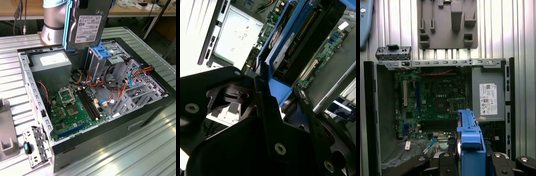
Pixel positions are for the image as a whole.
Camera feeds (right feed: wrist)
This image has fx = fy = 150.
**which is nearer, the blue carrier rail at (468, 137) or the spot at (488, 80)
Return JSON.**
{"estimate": "blue carrier rail at (468, 137)"}

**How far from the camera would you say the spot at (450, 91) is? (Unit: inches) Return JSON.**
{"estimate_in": 19.7}

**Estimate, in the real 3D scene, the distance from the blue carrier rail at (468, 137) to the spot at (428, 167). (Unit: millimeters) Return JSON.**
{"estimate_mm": 43}

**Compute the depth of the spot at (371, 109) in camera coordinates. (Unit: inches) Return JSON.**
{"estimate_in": 14.0}

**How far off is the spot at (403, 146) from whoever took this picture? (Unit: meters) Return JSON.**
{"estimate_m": 0.496}

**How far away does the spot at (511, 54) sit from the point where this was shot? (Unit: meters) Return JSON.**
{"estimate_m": 0.505}

